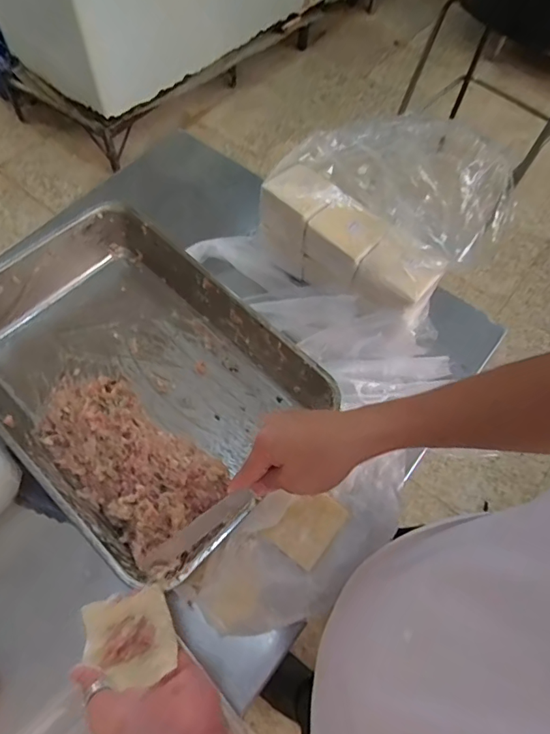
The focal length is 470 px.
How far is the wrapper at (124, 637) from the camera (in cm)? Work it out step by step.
Opposite edges: (147, 585), (147, 688)
Physical size ≈ 9.7 cm
Size in pixels = 688 − 585 = 103 px
Depth = focal length × physical size / size in pixels = 470 × 9.7 / 103 = 44.3 cm
